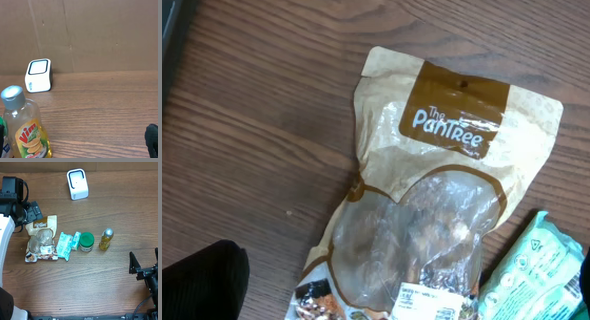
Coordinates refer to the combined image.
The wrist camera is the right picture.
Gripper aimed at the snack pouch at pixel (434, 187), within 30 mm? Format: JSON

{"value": false}

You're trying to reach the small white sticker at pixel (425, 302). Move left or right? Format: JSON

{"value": "right"}

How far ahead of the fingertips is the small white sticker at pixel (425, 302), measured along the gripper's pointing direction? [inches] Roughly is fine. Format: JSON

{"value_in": 4}

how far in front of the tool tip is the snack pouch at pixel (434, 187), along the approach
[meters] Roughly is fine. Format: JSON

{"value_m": 0.14}

